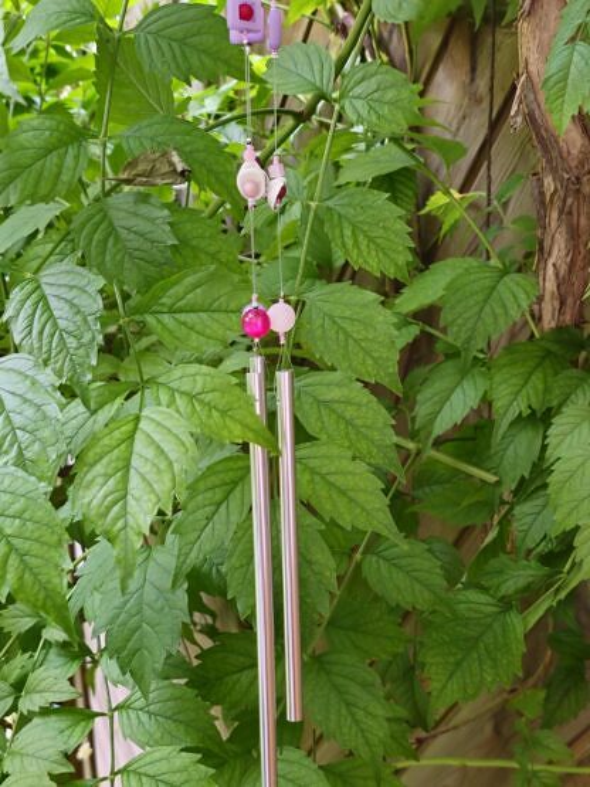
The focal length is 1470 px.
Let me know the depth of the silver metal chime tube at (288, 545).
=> approximately 85.3 centimetres
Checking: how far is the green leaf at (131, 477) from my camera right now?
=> approximately 80.6 centimetres
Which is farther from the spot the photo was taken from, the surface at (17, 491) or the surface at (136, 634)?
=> the surface at (136, 634)
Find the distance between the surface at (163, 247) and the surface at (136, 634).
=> approximately 25.6 centimetres
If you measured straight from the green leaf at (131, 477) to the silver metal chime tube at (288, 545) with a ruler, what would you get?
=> approximately 10.7 centimetres
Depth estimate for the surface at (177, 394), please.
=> approximately 84.6 centimetres
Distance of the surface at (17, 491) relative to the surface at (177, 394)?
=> approximately 10.8 centimetres
